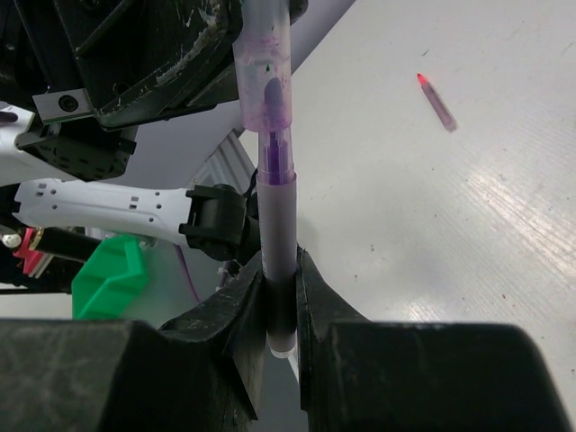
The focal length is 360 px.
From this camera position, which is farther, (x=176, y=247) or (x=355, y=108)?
(x=176, y=247)

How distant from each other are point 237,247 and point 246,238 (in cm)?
2.9

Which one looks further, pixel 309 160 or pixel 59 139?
pixel 309 160

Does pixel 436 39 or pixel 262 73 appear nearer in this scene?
pixel 262 73

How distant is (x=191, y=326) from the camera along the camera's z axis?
0.07 m

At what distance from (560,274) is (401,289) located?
0.15 meters

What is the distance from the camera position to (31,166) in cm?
27.9

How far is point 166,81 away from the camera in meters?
0.09

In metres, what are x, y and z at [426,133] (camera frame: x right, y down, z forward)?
(0.165, -0.102, 0.444)

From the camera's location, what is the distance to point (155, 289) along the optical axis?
28.36 inches

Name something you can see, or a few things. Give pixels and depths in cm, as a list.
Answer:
- grey pen [277,216]: 10.3 cm

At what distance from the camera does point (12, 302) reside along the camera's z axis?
1.68m

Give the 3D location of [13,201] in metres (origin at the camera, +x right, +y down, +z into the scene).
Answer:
(-0.316, -0.015, 0.393)

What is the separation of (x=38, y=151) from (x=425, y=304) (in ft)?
1.23

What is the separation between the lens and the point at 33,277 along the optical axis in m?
1.25

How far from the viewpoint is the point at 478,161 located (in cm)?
39.0

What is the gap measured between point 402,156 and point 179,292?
467 mm

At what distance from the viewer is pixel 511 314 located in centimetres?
32.3
